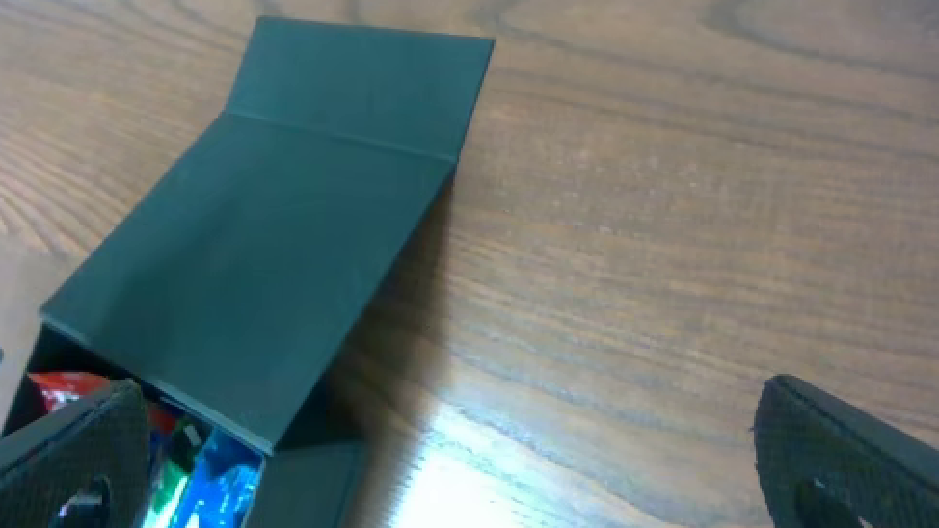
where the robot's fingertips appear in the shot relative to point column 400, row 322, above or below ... Below
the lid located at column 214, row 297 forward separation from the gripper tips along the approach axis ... 22.2 cm
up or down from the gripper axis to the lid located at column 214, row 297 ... Down
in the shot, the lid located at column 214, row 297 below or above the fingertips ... Above
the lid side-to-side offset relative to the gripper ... Left 12.9 cm
